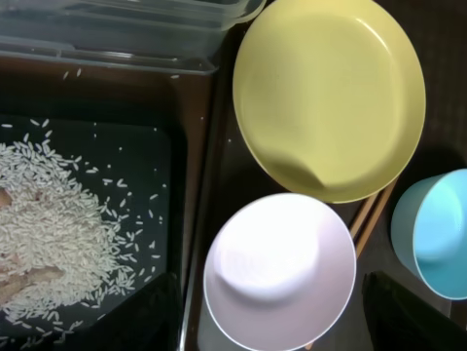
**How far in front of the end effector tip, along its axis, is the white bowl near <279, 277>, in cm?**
14.0

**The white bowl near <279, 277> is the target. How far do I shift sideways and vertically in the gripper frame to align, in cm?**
right 0.9 / down 13.0

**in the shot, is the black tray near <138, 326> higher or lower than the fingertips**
Lower.

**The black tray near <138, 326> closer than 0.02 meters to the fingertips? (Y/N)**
N.

